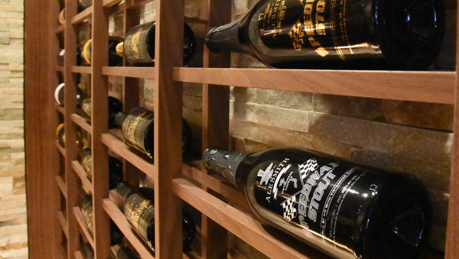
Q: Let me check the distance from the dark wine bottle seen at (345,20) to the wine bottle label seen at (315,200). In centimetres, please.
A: The distance is about 18.7 centimetres.
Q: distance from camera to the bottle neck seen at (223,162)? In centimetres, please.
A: Its depth is about 61.0 centimetres.
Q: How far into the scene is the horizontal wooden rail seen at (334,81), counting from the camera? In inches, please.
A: About 14.8 inches.
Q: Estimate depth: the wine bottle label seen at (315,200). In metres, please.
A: Roughly 0.417 metres from the viewpoint.
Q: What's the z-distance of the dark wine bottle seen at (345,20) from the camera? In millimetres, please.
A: About 380 millimetres from the camera.
